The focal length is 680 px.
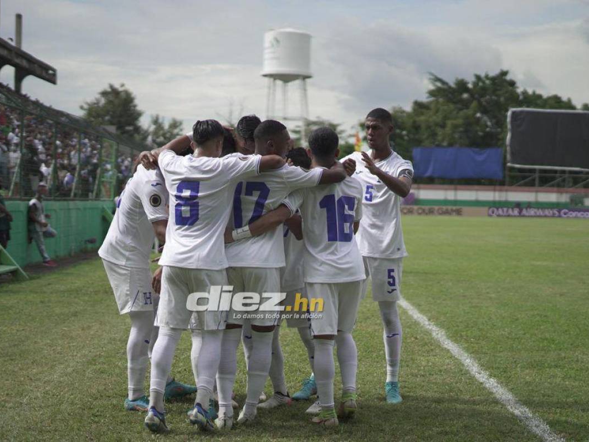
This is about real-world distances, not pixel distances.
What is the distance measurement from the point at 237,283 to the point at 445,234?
2524 centimetres

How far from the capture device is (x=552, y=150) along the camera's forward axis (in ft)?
27.8

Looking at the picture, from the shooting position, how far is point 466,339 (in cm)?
772

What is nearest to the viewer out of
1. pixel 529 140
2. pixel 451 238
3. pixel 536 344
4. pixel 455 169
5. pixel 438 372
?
pixel 438 372

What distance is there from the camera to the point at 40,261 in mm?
15760

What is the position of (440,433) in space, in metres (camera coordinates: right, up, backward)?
(0.97, -1.42, -4.54)

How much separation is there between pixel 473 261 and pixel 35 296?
10910 mm

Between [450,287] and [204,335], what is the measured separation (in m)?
8.41

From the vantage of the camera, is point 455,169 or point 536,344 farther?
point 455,169

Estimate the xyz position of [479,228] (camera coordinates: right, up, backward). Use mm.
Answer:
(9535, -399, -35000)

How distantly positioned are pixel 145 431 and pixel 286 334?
3.77 meters

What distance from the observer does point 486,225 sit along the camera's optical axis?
39136 millimetres

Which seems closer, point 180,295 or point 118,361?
point 180,295

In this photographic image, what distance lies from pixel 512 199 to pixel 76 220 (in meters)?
49.9

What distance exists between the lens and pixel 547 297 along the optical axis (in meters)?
11.2

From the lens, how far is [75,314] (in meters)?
9.17

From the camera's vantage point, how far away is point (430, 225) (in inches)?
1508

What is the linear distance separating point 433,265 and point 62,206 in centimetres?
946

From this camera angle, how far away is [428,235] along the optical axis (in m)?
28.2

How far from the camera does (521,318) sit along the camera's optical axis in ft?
30.0

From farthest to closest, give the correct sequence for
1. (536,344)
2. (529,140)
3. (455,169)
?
(455,169)
(529,140)
(536,344)

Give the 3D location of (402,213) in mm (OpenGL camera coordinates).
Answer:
(9341, 671, -58817)
